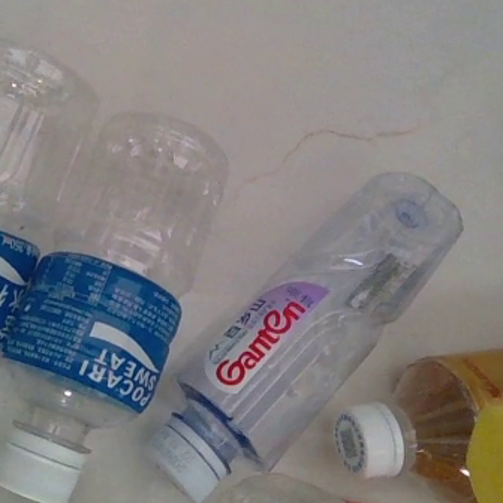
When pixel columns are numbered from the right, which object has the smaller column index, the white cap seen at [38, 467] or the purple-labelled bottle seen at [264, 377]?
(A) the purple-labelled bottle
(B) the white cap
(A) the purple-labelled bottle
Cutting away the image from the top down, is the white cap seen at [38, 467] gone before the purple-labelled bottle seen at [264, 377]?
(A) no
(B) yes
(A) no
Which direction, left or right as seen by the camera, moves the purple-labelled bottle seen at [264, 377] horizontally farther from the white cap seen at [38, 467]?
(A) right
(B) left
(A) right
